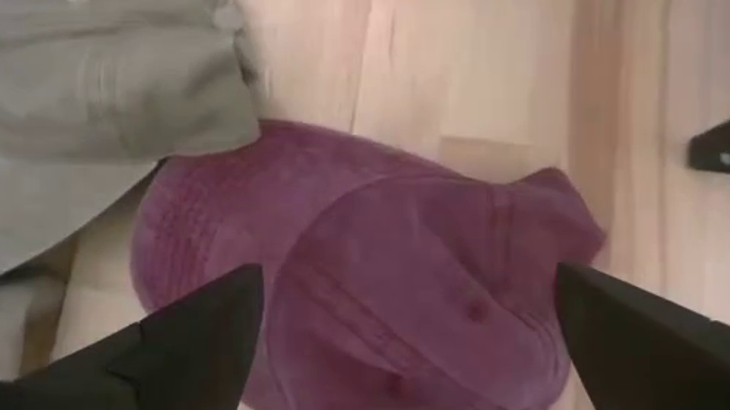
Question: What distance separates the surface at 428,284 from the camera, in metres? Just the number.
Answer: 0.187

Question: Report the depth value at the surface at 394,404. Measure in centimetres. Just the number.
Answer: 18.0

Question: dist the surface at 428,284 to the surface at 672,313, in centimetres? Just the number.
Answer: 11.3

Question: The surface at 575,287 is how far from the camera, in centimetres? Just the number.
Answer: 9.8

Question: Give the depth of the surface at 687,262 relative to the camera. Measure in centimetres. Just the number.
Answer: 23.5

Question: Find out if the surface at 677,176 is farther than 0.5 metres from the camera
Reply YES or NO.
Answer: NO

